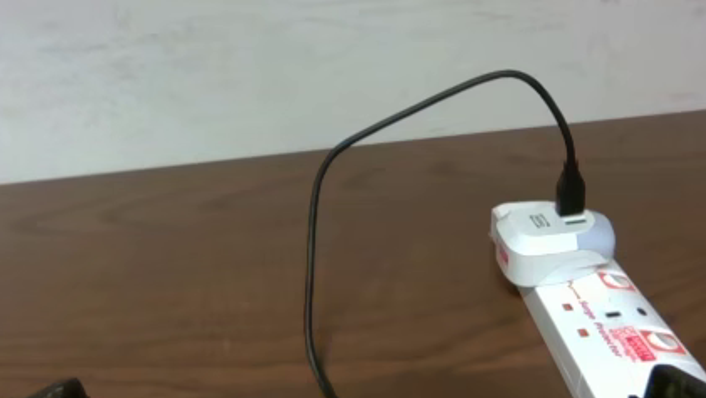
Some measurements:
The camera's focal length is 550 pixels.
Q1. What's the 3D distance the spot at (666, 279) to the spot at (138, 264)? I need it in cm.
A1. 40.0 centimetres

Q2. Report the depth value at the spot at (423, 9). I need it in cm.
A2. 55.2 centimetres

Q3. distance camera the spot at (118, 73)
I need it in cm.
A3. 56.8 centimetres

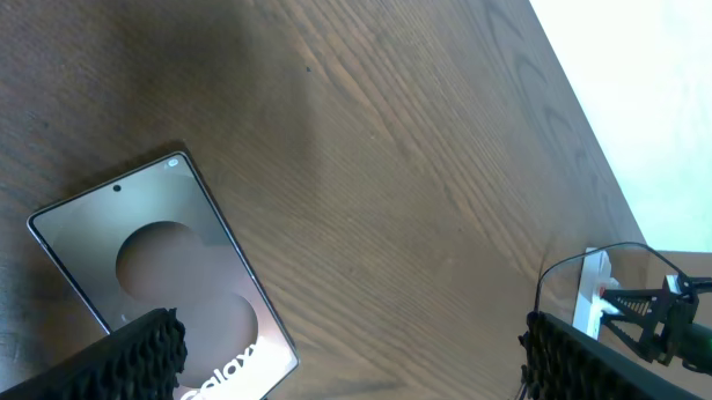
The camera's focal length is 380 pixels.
Q4. What's the 3D distance the spot at (116, 214) to the spot at (410, 73)? I need it in cm.
A4. 26.9 centimetres

Q5. Report the depth value at the spot at (8, 356). I need it in cm.
A5. 17.1 centimetres

Q6. distance camera the spot at (668, 127)
I need it in cm.
A6. 62.9 centimetres

